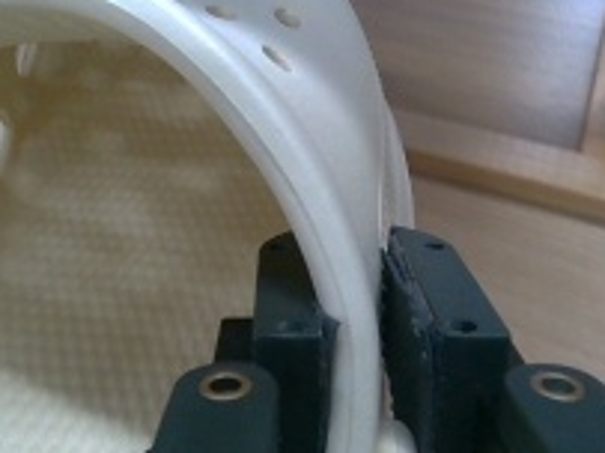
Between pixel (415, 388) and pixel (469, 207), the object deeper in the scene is pixel (469, 207).
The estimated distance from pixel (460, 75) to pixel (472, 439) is 21 centimeters.
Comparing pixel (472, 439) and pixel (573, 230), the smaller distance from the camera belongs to pixel (472, 439).
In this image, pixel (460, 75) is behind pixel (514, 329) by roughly 7 centimeters.
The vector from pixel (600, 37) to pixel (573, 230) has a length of 11 centimeters.
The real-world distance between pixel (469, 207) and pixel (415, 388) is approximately 16 centimeters.
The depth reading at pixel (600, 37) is 28 centimeters.
